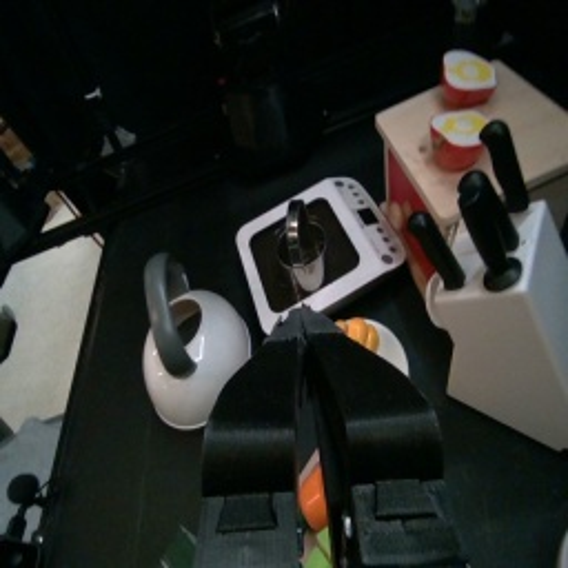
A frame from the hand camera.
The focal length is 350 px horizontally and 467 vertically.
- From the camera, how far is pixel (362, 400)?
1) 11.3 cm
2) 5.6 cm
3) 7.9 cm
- 3
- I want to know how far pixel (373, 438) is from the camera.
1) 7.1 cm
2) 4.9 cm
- 1
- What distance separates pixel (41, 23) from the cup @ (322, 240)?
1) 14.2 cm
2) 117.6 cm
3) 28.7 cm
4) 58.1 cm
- 4
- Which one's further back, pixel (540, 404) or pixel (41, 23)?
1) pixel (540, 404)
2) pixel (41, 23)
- 2
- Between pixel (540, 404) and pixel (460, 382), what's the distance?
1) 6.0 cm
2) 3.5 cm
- 1
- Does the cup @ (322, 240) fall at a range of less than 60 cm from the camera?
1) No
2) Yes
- 2
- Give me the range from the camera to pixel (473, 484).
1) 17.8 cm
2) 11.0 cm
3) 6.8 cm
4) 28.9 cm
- 4
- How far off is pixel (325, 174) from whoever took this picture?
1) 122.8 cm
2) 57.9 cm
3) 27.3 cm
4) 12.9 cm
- 2
